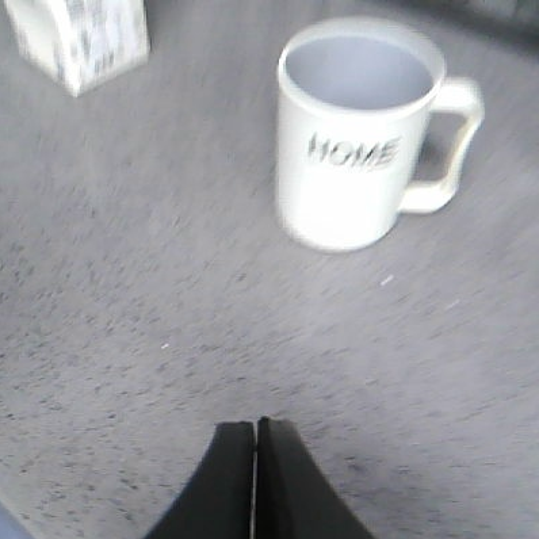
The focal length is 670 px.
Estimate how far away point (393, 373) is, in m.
0.35
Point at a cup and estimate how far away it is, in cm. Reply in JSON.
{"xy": [363, 81], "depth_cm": 39.6}
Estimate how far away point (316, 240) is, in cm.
39.6
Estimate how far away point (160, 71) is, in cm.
50.4
